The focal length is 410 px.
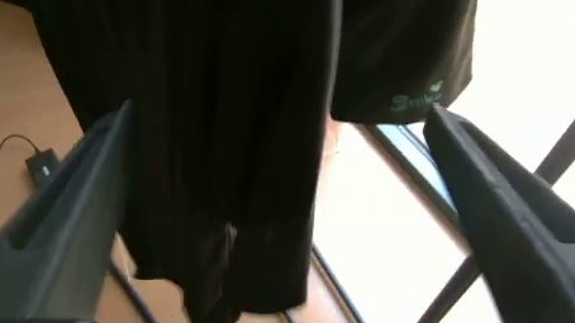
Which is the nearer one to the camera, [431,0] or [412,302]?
[431,0]

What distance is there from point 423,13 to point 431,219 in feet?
2.83

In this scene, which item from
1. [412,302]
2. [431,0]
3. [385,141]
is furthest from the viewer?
[385,141]

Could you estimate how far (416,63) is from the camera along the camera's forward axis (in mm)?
631

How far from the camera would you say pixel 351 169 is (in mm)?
1416

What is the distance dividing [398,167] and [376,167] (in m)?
0.07

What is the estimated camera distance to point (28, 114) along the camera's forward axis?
1.53 meters

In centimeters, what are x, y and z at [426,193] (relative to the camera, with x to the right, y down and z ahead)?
(44.4, 10.0, 136.1)

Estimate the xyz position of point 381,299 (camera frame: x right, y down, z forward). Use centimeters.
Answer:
(25.0, 36.9, 113.6)

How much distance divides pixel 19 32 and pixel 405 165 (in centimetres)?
189.8

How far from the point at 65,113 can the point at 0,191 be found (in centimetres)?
38.7

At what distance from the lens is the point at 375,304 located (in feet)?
3.69

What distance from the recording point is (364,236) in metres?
1.25

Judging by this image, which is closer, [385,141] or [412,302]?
[412,302]

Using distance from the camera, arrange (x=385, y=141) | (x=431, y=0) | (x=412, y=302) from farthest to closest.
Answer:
(x=385, y=141) → (x=412, y=302) → (x=431, y=0)

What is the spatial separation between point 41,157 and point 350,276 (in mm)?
1095

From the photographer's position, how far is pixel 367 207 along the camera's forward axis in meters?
1.32

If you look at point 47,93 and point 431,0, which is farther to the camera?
point 47,93

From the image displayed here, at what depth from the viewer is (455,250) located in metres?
1.24

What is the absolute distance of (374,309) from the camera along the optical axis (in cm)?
111.9

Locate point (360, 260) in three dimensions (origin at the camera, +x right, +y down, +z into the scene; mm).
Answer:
(206, 282, 1207)

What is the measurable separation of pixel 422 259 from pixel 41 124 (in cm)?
143.3

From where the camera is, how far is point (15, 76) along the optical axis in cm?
166.7
